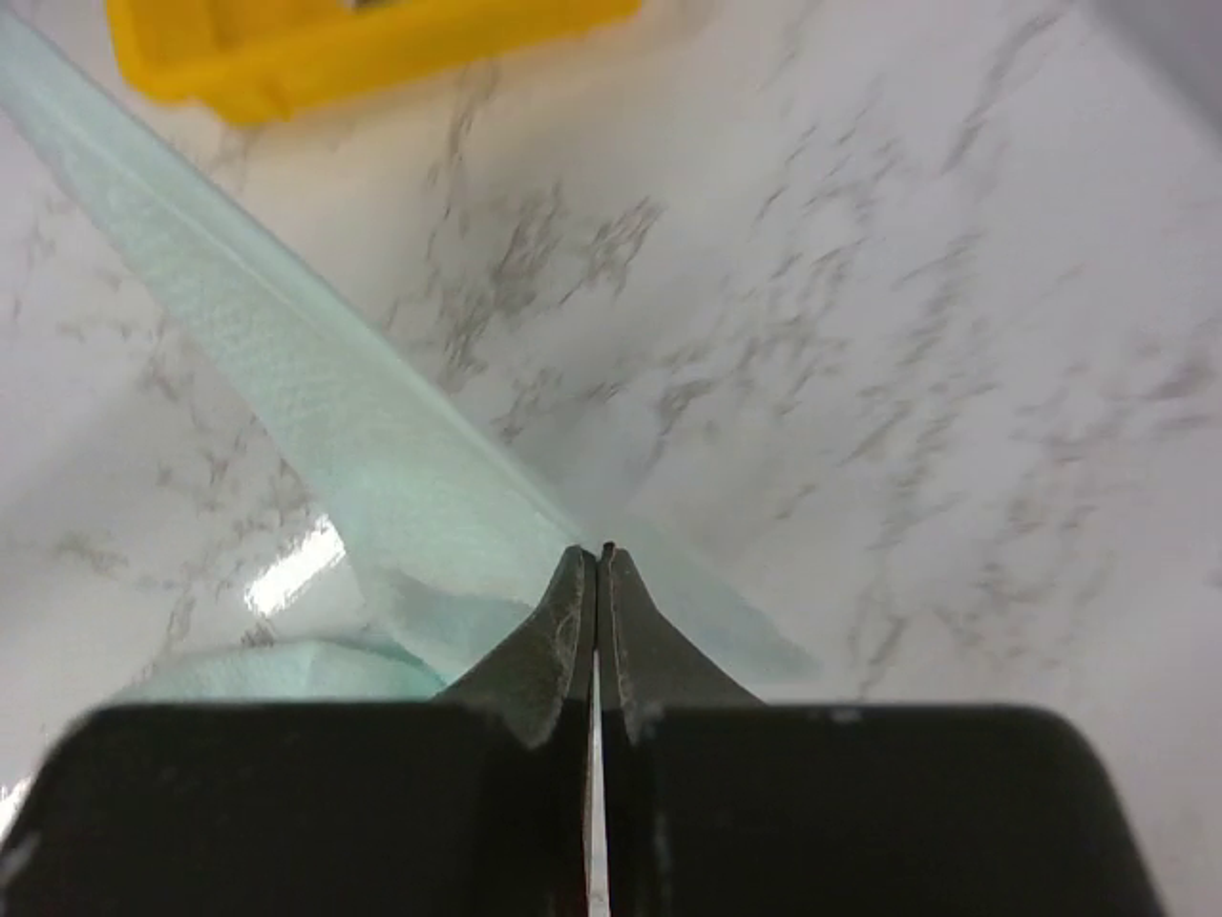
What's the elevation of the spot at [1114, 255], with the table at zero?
About 0.000 metres

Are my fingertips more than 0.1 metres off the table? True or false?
True

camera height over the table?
About 0.356 metres

